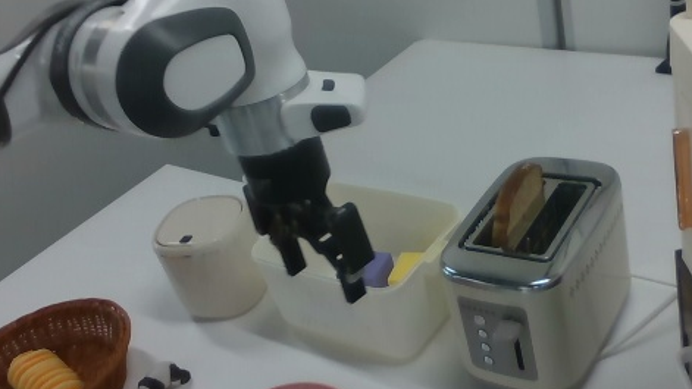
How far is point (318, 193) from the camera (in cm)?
78.2
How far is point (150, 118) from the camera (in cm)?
64.0
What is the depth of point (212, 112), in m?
0.67
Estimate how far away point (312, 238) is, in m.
0.80
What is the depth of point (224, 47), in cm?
65.5
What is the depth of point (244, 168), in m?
0.77
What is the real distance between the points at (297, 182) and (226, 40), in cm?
15.6
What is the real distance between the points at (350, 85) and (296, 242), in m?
0.20
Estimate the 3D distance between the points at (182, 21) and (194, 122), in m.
0.07
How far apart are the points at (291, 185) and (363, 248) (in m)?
0.09
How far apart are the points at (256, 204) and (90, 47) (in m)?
0.26
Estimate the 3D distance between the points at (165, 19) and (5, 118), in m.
0.15
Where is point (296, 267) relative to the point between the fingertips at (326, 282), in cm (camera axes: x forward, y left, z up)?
2.6, 3.3, 1.3
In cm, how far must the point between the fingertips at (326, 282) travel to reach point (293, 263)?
4.5
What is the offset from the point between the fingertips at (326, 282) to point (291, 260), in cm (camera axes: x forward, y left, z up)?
2.0, 3.6, 2.0
